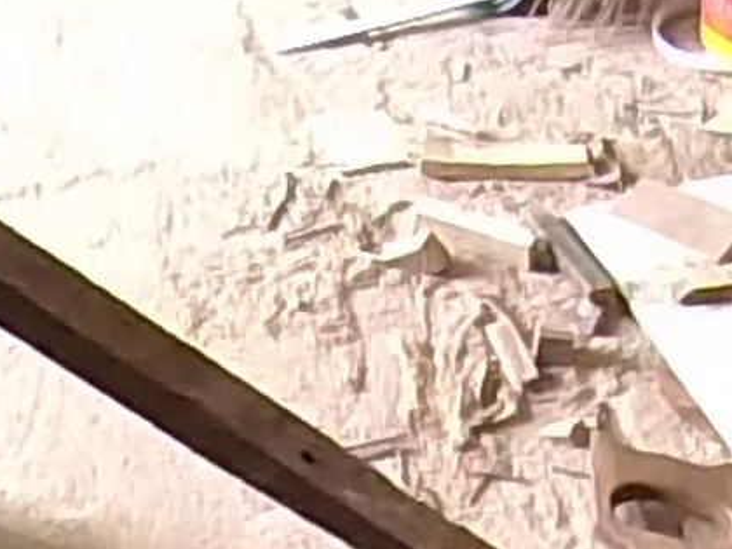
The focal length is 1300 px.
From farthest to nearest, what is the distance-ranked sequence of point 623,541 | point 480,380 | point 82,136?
point 82,136 → point 480,380 → point 623,541

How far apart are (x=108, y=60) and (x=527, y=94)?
412mm

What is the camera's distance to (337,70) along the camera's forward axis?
123.9cm

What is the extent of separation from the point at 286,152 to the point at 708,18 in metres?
0.418

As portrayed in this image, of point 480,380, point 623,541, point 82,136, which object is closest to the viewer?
point 623,541

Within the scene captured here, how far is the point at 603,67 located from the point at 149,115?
0.425 m

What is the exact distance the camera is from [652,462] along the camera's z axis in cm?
80.6

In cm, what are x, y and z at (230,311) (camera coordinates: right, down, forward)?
(-10.1, 2.8, 98.3)

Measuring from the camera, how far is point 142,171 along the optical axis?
1140 millimetres

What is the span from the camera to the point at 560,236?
3.267 ft

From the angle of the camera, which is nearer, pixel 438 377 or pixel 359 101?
pixel 438 377

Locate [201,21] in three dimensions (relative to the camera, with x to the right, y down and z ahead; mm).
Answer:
(-166, -256, 1329)

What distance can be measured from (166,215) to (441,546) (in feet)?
2.059

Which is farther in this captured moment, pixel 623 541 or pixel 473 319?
pixel 473 319

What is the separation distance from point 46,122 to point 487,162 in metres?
0.408

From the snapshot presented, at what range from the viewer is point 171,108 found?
1.211 meters

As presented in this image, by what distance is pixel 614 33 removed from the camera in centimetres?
124.7

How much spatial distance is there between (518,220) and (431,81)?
0.782 ft

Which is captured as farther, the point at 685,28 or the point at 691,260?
the point at 685,28

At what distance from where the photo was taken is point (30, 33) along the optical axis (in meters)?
1.330

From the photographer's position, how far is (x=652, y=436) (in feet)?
2.824

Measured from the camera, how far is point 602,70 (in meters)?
1.207

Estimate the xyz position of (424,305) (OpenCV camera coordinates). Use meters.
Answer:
(0.044, 0.024, 0.973)
